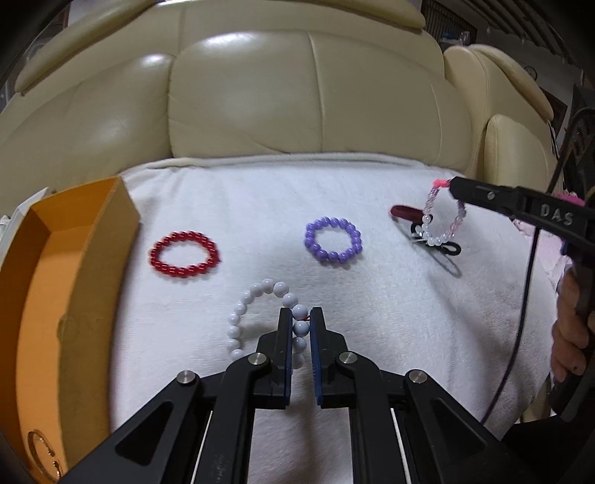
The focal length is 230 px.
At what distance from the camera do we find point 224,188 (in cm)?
26.0

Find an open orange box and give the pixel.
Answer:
[48,282]

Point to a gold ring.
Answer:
(37, 445)

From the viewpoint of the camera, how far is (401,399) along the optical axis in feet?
0.203

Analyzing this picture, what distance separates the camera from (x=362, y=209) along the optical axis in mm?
250

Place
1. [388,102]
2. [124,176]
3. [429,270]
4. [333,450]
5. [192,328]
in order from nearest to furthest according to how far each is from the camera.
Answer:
[333,450] < [192,328] < [429,270] < [124,176] < [388,102]

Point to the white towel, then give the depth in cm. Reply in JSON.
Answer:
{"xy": [260, 194], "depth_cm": 25.5}

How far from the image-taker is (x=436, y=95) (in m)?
0.333

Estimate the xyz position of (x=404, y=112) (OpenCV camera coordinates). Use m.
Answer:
(0.194, -0.259, 0.322)

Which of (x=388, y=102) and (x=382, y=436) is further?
(x=388, y=102)

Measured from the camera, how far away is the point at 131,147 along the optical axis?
0.270 m

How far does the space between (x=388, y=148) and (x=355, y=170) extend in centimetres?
10.2

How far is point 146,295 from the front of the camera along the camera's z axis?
0.534 ft

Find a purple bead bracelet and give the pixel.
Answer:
(333, 240)

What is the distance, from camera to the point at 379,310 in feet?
0.561

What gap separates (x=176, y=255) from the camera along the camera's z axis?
0.190 meters

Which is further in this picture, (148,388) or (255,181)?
(255,181)

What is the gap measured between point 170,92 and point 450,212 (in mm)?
490

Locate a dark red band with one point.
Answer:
(403, 211)

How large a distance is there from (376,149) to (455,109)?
0.989 feet

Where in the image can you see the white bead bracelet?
(253,302)

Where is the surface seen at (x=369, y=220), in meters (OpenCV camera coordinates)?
(0.078, -0.039, 0.238)

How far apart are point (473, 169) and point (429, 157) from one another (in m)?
0.275
